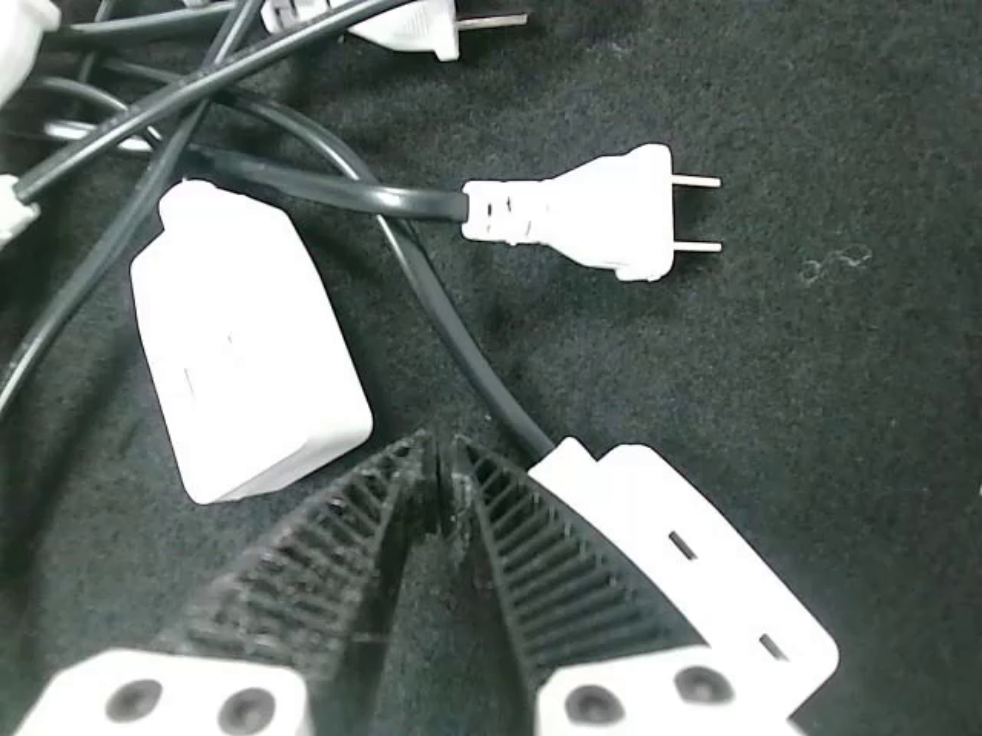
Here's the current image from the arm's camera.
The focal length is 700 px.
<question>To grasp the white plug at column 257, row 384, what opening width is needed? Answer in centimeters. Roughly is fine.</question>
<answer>approx. 3 centimeters</answer>
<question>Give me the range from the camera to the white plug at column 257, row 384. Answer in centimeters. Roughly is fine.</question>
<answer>approx. 11 centimeters</answer>
